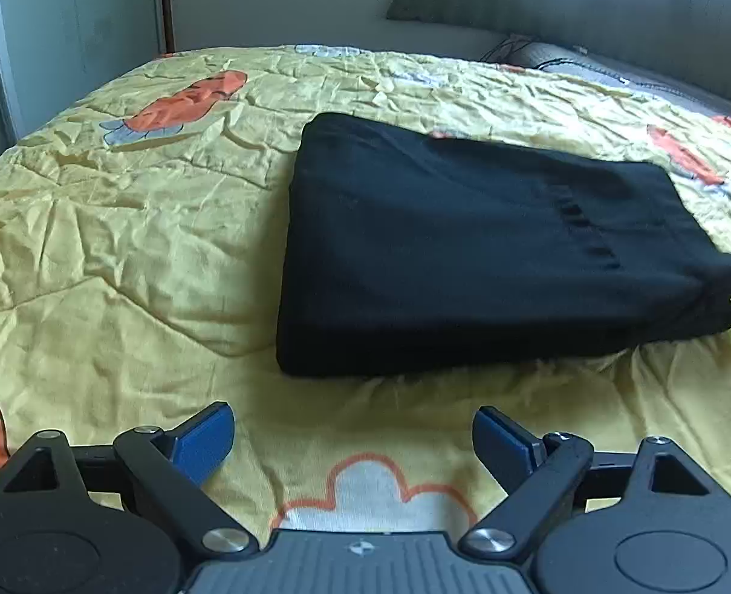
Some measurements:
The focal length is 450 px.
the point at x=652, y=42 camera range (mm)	1146
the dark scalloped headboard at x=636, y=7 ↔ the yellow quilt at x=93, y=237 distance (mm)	1659
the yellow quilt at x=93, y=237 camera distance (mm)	246
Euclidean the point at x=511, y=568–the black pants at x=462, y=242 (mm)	178
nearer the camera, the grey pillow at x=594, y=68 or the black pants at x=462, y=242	black pants
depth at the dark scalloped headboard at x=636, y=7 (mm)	1076
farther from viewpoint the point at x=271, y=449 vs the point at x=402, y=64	point at x=402, y=64
